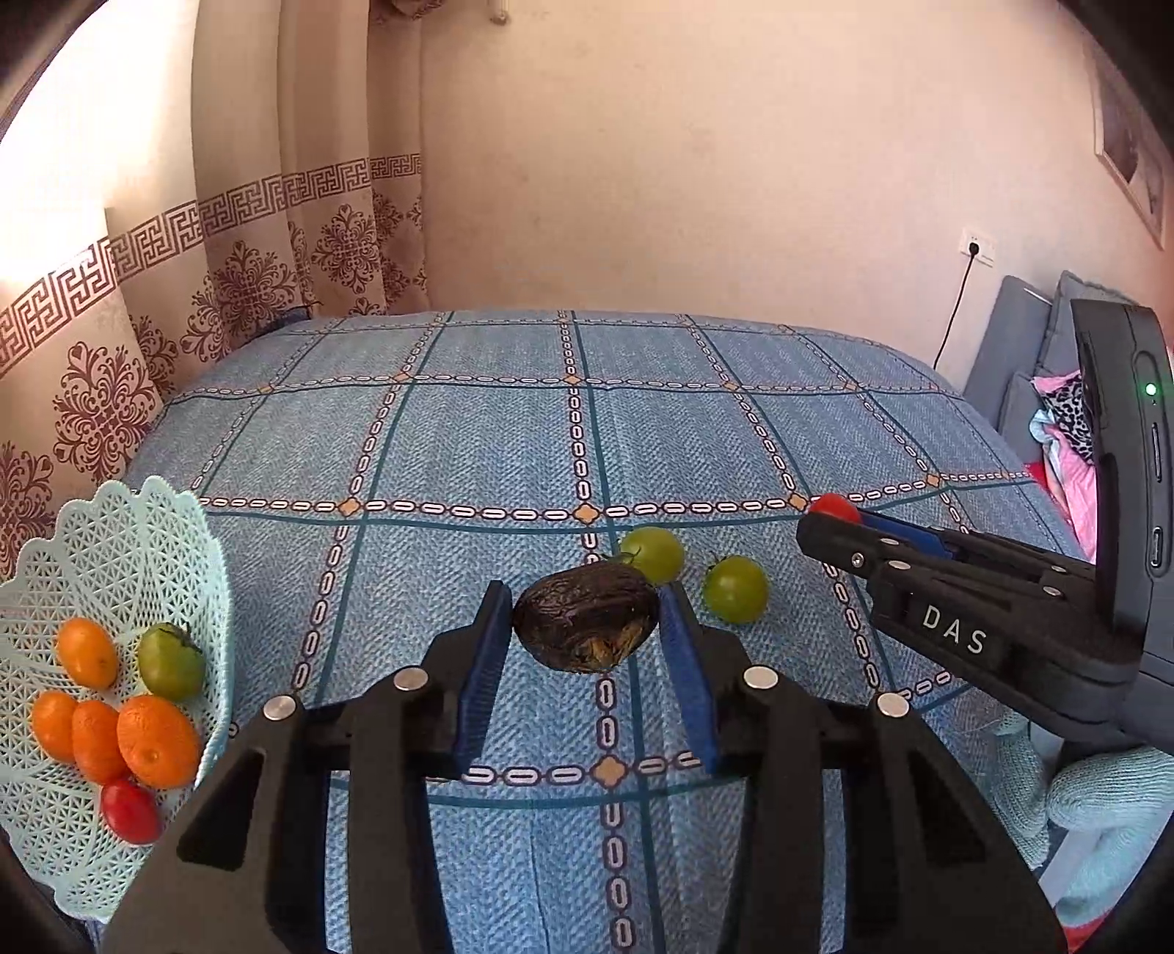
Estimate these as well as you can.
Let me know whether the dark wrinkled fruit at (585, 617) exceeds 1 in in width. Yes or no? yes
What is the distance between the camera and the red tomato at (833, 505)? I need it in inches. 6.8
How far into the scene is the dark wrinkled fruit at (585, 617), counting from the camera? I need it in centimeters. 11.1
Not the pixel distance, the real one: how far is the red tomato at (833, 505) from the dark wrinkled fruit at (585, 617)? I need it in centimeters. 12.5
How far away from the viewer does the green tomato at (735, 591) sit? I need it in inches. 7.0
